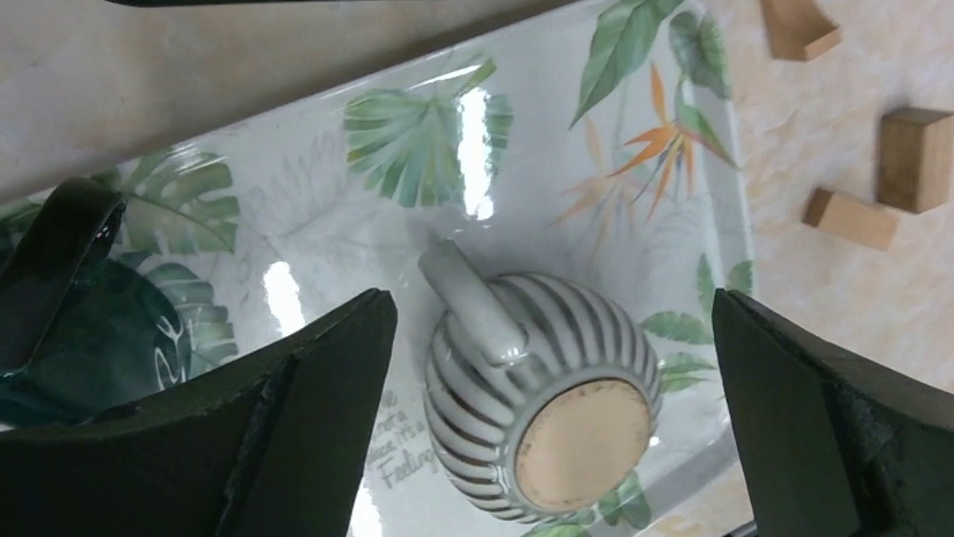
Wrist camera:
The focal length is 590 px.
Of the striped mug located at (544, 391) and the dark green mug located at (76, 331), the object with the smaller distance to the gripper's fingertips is the striped mug.
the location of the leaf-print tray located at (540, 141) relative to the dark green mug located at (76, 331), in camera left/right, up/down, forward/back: 5.0 inches to the right, 2.7 inches up and 4.1 inches forward
